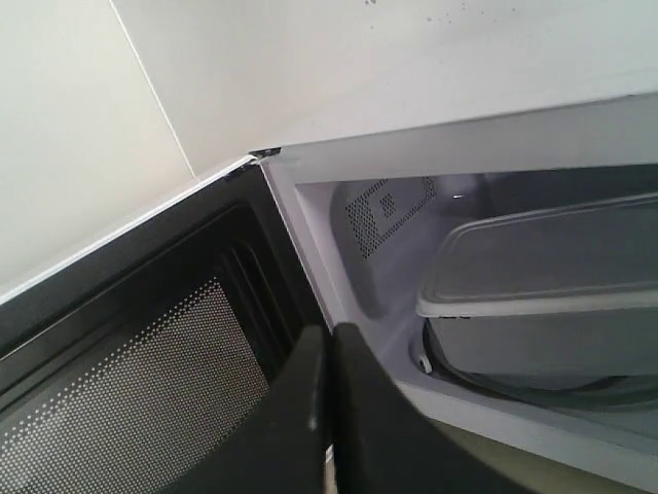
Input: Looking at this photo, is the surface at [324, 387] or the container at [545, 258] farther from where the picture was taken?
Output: The container at [545, 258] is more distant.
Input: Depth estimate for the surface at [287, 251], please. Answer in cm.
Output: The depth is 41.9 cm.
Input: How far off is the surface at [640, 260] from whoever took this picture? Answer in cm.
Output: Depth: 31.3 cm.
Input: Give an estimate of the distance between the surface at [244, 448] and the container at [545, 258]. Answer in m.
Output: It comes to 0.328 m.
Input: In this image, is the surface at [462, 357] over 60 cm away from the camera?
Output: Nope
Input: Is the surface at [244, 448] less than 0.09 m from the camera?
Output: Yep
